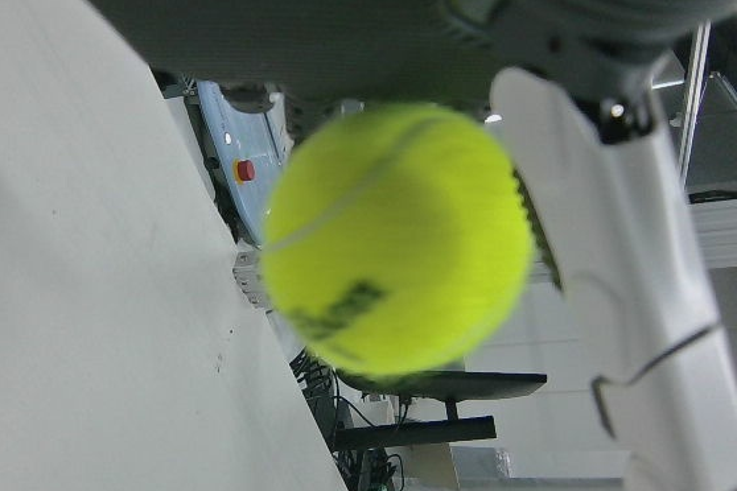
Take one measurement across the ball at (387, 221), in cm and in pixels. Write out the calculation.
Physical span ≈ 8.9 cm
Opposite edges: (355, 112), (430, 368)
Span in the image = √((430 − 355)² + (368 − 112)²) = 267 px
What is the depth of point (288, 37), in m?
0.101
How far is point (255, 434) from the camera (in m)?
0.706
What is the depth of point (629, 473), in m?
0.185
